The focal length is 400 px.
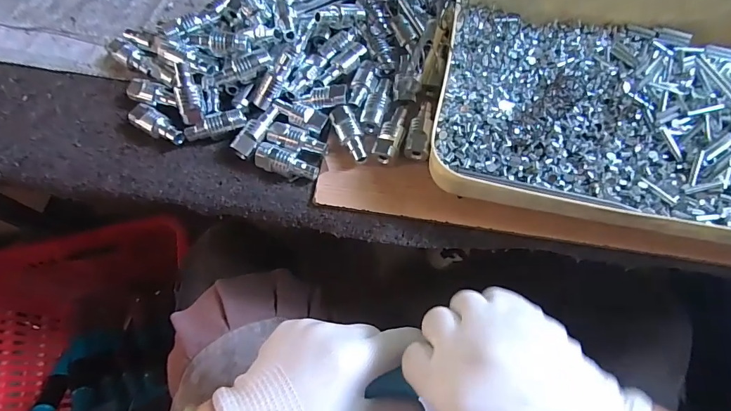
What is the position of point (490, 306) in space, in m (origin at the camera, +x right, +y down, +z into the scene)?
(0.069, 0.056, 0.222)

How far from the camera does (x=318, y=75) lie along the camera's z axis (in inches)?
14.37

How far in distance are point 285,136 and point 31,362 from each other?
29.45 inches

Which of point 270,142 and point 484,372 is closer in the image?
point 484,372

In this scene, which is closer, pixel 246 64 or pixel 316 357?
pixel 316 357

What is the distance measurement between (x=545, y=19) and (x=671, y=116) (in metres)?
0.149

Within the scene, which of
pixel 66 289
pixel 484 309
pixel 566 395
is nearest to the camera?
pixel 566 395

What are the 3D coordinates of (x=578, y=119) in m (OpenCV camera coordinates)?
(0.171, -0.070, 0.324)

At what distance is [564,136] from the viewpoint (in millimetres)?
309

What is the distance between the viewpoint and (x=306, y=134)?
34.2cm

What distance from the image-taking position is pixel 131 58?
377 mm

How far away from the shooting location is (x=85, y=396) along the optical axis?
0.696 metres

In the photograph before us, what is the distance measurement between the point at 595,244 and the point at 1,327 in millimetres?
898

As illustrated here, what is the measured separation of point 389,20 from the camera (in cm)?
38.5

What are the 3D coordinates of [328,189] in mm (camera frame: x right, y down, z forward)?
(-31, -13, 335)

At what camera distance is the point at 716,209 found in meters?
0.281

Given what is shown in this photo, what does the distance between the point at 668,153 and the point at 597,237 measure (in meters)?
0.082

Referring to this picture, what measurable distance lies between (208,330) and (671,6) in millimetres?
551

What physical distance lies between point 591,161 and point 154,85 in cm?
37.2

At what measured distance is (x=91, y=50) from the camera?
0.405 metres

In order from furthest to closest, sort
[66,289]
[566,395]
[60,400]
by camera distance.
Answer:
[66,289] → [60,400] → [566,395]

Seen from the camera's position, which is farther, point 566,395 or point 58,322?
point 58,322

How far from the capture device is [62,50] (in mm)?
403
